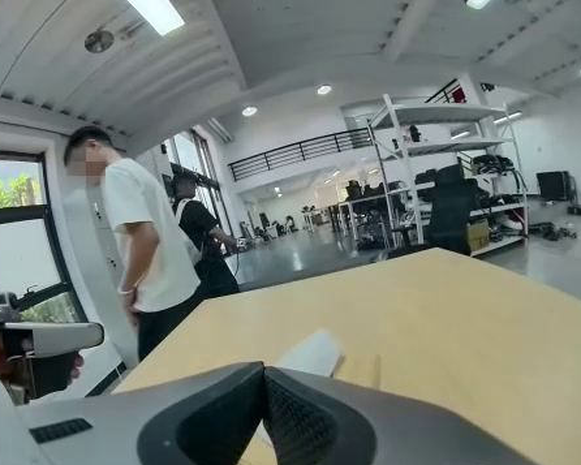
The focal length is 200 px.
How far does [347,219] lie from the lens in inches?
176.84

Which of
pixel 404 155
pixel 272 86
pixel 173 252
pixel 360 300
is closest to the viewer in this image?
pixel 360 300

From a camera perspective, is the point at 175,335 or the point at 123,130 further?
the point at 123,130

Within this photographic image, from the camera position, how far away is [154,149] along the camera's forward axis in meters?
3.047

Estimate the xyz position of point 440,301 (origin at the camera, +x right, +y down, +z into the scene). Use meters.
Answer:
(0.342, 0.139, 0.374)

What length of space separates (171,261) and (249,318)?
1.427 ft

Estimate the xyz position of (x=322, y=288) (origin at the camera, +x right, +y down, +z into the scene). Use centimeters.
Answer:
(10.7, 18.0, 62.5)

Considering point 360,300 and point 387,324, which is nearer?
point 387,324

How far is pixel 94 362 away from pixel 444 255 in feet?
8.690

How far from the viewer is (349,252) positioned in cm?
288.9

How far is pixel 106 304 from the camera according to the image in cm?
127.6

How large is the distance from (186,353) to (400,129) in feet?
7.965

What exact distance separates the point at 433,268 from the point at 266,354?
55.4 centimetres

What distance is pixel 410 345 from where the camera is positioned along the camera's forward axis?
0.901ft

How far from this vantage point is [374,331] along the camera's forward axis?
34.3cm

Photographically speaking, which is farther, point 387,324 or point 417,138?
point 417,138

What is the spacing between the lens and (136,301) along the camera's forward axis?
0.609 meters

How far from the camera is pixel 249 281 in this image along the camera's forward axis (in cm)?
271.4

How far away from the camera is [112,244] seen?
53.98 inches

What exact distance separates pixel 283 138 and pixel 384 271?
21.168 ft

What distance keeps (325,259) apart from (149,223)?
250.8 cm

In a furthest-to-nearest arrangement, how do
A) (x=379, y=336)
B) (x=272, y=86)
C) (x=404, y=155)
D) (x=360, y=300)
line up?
(x=272, y=86)
(x=404, y=155)
(x=360, y=300)
(x=379, y=336)

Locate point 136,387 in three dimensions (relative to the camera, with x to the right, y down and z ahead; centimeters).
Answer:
(-32.9, 32.2, 26.3)
